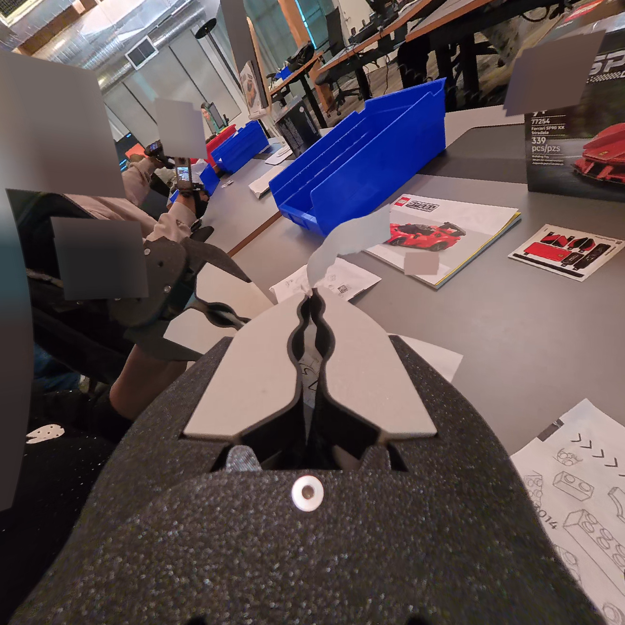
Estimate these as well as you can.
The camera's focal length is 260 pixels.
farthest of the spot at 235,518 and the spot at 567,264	The spot at 567,264.
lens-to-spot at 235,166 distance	1459 millimeters.
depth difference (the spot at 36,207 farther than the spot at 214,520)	80 millimeters.
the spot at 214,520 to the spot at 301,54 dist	4756 millimeters.
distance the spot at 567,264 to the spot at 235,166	1585 millimeters.
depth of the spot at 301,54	3396 millimeters.
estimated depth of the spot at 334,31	3864 millimeters.
